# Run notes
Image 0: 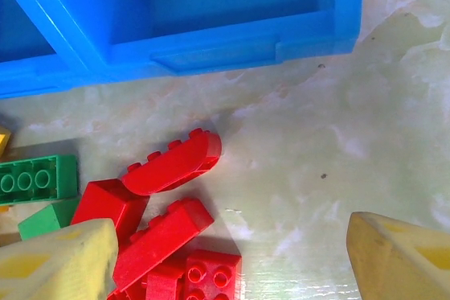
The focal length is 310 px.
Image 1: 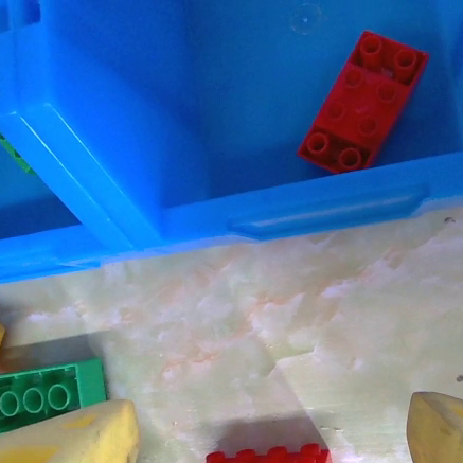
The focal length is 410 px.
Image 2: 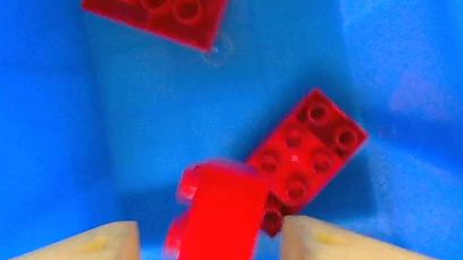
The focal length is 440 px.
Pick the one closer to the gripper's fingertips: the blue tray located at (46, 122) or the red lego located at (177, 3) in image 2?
the blue tray
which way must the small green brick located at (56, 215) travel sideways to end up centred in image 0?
right
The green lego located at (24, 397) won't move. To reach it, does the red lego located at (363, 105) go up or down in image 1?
down
